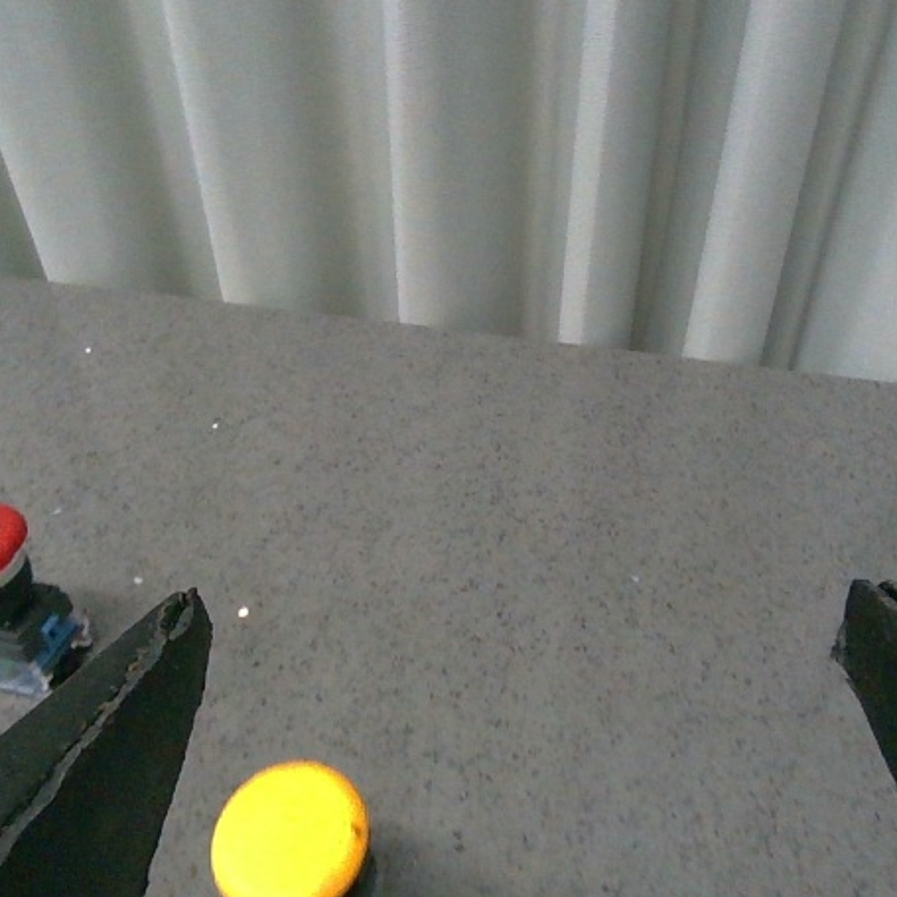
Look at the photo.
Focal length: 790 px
Looking down the gripper's axis, how far ahead of the tips is the yellow cap?
[A] 2.4 centimeters [B] 1.3 centimeters [C] 4.4 centimeters

C

In which lateral direction, left or right, does the yellow cap sit relative to the gripper?
[A] right [B] left

B

Is it an upward or downward move in the gripper's image to point at the yellow cap?
[A] down [B] up

A

